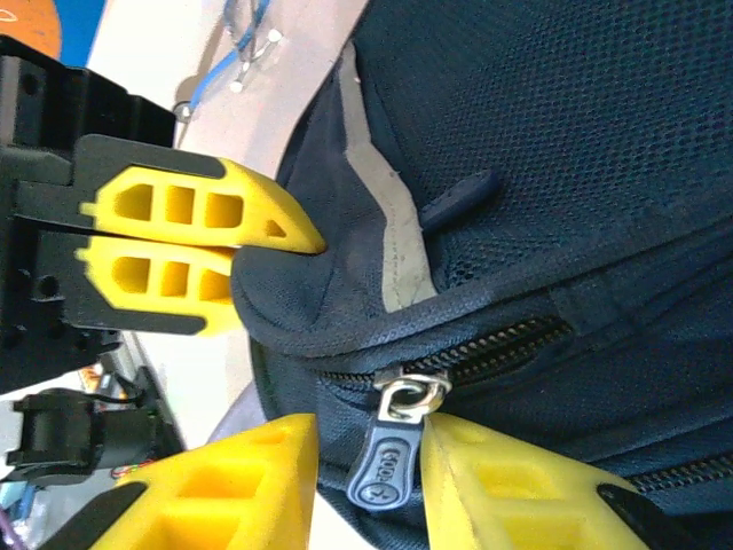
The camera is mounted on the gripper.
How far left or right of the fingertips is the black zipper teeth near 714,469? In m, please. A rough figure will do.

0.07m to the right.

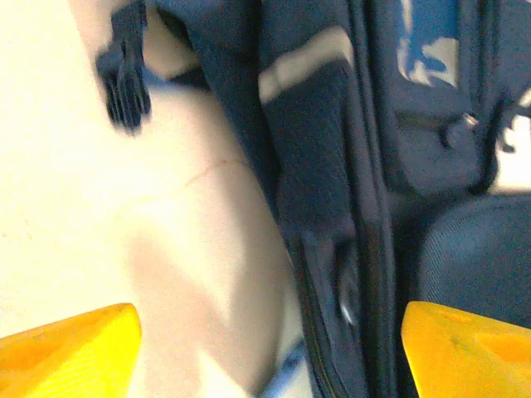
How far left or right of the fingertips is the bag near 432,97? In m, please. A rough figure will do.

0.10m to the right.

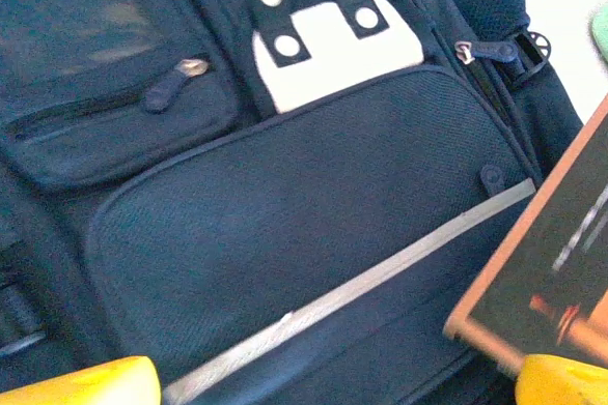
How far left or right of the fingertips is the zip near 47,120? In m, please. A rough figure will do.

0.14m to the left.

